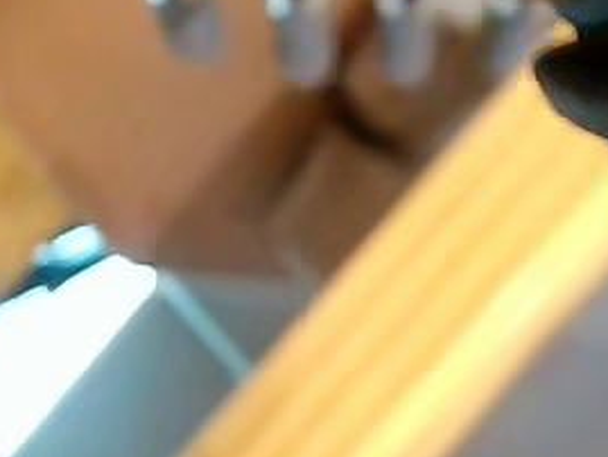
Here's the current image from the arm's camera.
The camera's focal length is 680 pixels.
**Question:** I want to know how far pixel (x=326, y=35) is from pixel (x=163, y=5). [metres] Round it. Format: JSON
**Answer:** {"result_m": 0.04}

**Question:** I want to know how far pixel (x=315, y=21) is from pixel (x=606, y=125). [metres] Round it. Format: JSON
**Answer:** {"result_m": 0.09}

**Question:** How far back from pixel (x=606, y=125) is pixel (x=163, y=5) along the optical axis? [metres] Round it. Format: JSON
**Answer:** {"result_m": 0.08}

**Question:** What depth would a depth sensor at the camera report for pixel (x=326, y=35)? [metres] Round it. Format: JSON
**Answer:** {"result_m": 0.17}

